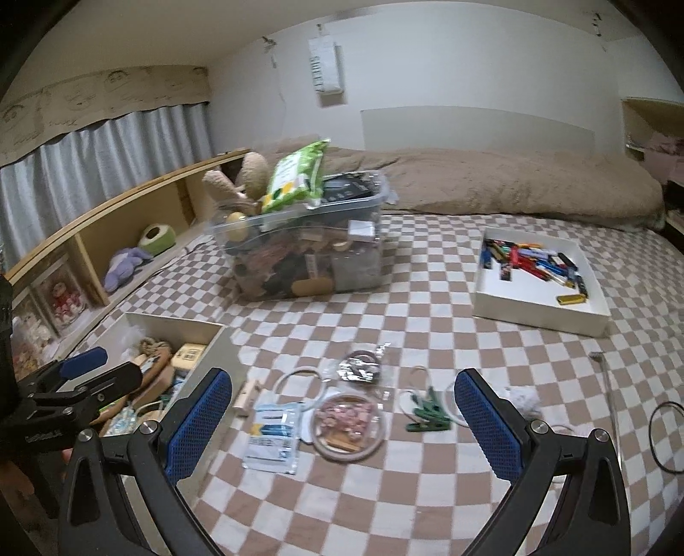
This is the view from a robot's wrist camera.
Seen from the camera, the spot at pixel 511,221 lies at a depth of 28.1 inches.
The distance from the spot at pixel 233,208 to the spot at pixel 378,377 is 16.4 inches.
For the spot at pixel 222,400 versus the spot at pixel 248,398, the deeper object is the spot at pixel 248,398.
